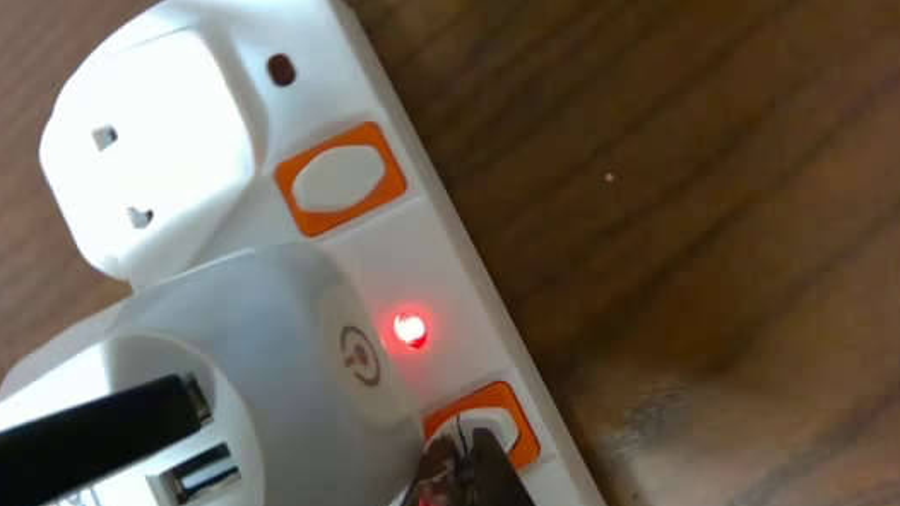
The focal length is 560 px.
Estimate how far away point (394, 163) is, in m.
0.106
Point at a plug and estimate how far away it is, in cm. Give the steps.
Position in the image: (148, 158)
Endpoints: (102, 53), (193, 254)
Span in the image = sqrt((193 - 102)**2 + (254 - 53)**2) = 221 px
Real span ~ 4.7 cm
Depth = focal length * real span / span in the image = 560 * 4.7 / 221 = 11.9 cm
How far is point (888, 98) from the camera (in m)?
0.100
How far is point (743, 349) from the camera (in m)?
0.109
